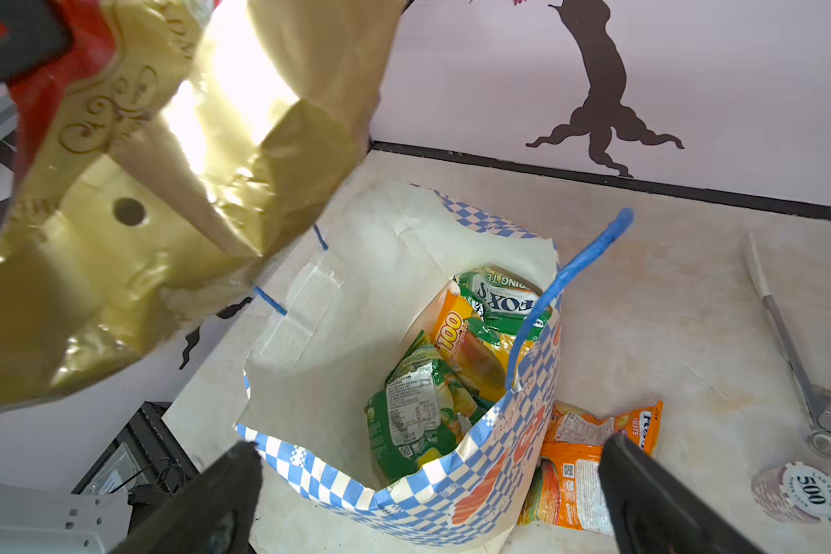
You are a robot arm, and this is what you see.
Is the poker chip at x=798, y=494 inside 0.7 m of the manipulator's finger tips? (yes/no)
yes
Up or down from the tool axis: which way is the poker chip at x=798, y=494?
down
